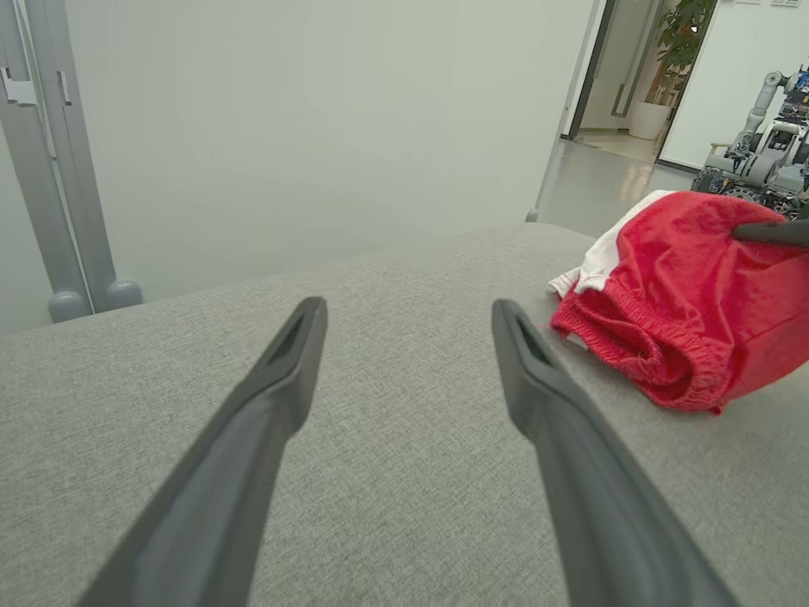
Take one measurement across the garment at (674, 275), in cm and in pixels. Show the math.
True size ≈ 15.3 cm
Edge pixels: (622, 217), (771, 383)
Apparent size = sqrt((771 - 622)^2 + (383 - 217)^2) = 223 px
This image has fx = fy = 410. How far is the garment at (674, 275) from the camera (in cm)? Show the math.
Depth = focal length * true size / apparent size = 410 * 15.3 / 223 = 28.1 cm
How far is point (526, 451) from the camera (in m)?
0.22
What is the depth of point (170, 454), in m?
0.19
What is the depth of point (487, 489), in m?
0.20
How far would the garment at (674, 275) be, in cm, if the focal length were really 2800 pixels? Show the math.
Depth = focal length * true size / apparent size = 2800 * 15.3 / 223 = 192.1 cm
